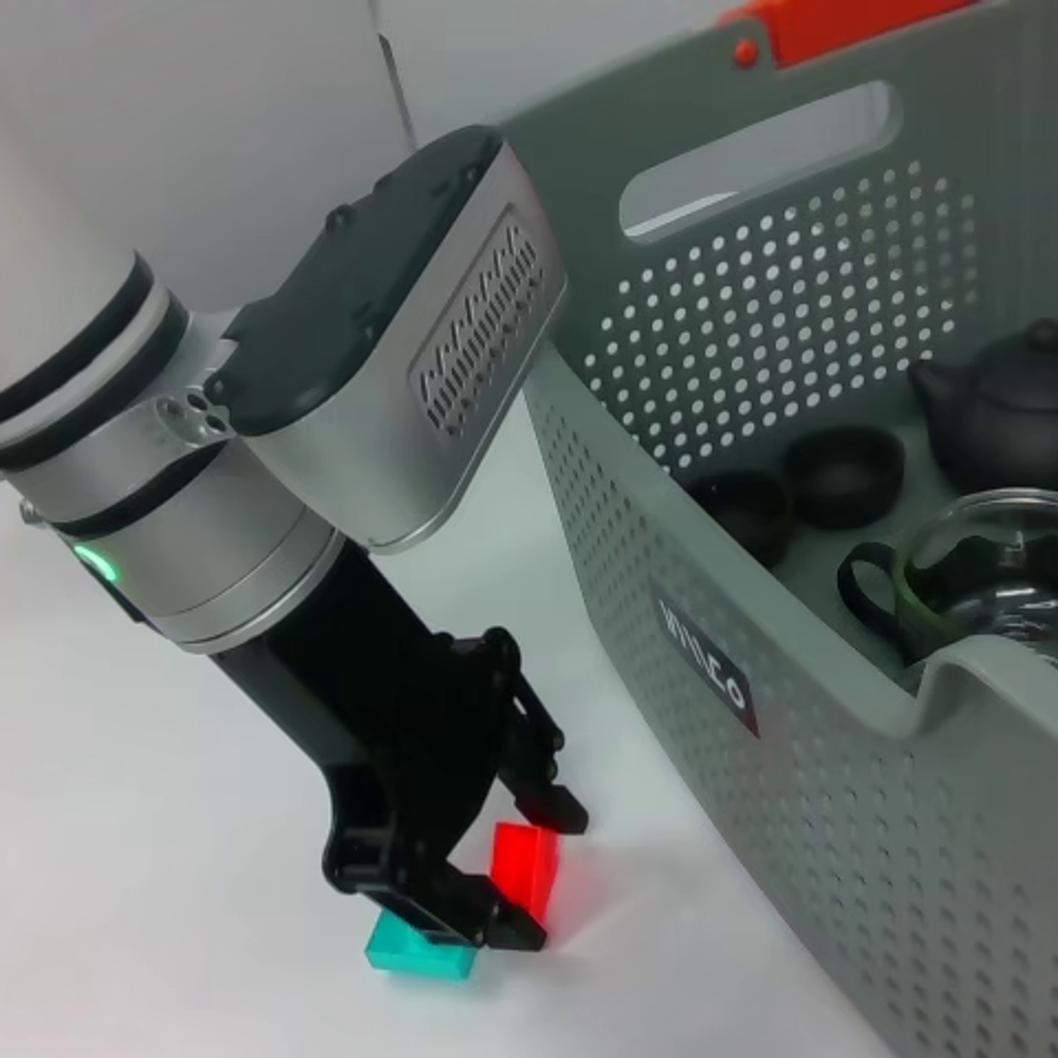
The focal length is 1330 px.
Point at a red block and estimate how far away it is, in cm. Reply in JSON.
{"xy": [523, 849], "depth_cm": 40.8}
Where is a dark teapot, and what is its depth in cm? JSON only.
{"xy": [1048, 408], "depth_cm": 48.5}
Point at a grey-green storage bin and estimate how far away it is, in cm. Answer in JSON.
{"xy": [988, 854], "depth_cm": 24.4}
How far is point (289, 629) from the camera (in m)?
0.308
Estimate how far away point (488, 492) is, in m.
0.602
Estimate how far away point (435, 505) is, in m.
0.264
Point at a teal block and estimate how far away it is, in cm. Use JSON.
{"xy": [400, 948], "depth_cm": 40.2}
